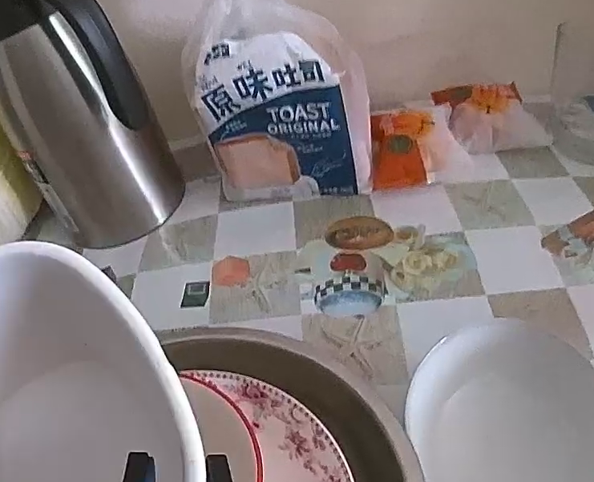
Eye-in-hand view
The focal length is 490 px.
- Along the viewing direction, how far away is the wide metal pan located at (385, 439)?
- 8 inches
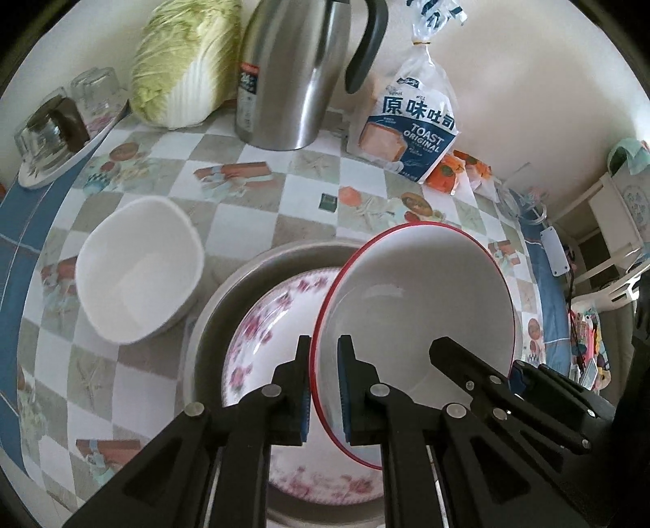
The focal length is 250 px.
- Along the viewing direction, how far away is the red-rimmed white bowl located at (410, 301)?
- 6 inches
